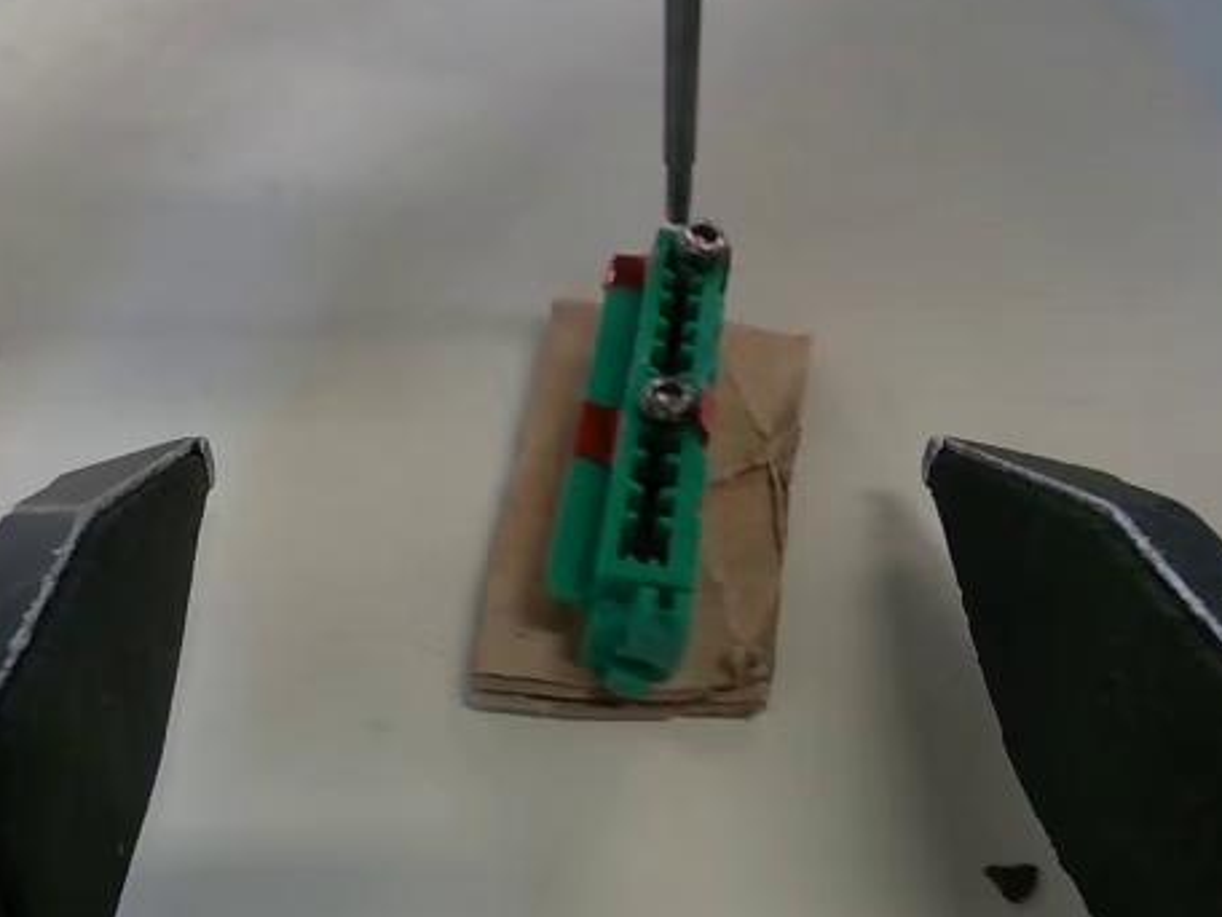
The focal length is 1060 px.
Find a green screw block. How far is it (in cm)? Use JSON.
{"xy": [623, 556], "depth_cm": 9.9}
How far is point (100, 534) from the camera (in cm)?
7.4
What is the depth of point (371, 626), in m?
0.10
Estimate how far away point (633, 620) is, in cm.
9.5
